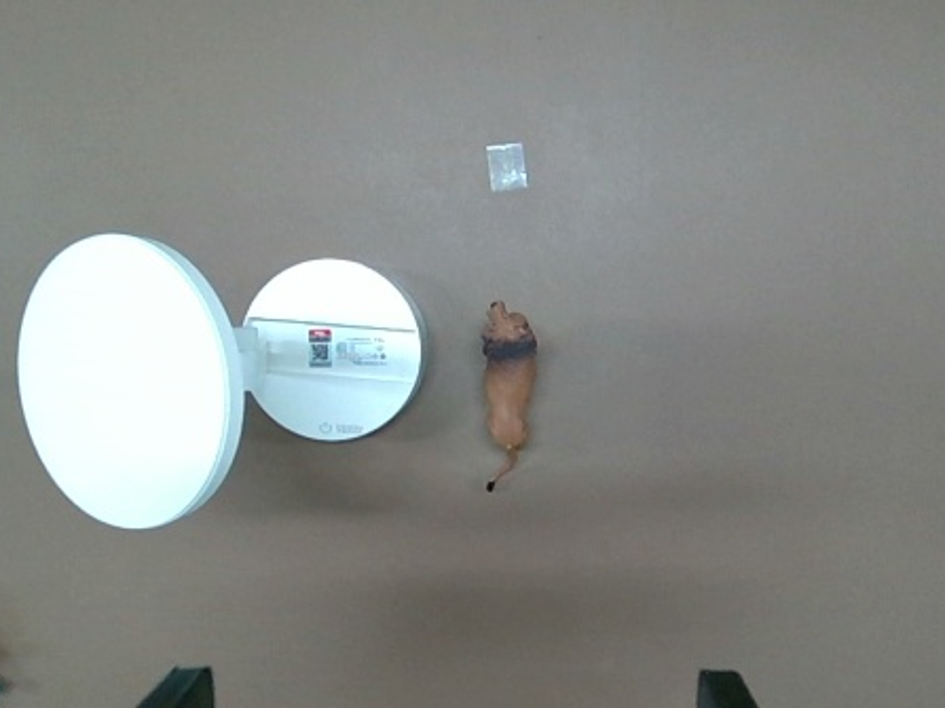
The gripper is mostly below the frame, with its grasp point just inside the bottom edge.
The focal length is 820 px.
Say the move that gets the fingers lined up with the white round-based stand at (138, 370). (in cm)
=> left by 13.5 cm, then up by 5.2 cm
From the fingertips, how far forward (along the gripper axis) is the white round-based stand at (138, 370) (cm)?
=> 15.9 cm
